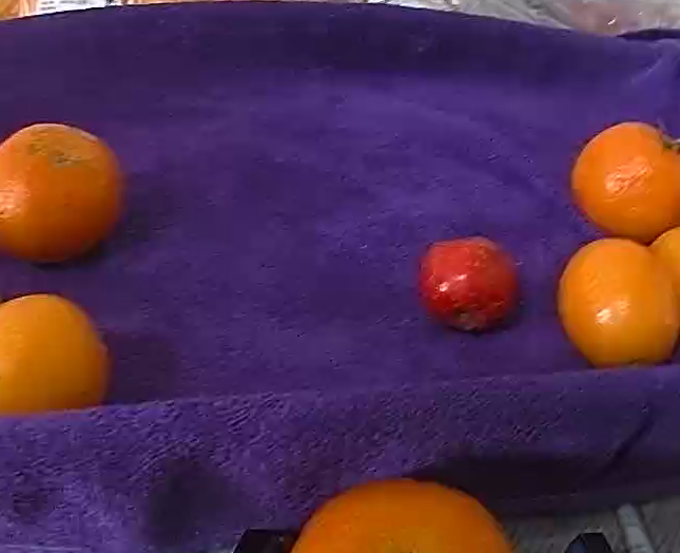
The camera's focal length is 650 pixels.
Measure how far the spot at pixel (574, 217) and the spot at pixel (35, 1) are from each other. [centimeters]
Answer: ~28.3cm.
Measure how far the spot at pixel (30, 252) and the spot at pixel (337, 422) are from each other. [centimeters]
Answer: ~10.4cm.
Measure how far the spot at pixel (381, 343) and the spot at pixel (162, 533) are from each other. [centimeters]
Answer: ~7.4cm.
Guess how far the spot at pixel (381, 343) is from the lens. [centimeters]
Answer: ~16.0cm.
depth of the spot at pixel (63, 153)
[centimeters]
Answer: ~16.0cm.
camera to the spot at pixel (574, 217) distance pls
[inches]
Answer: ~8.2in.
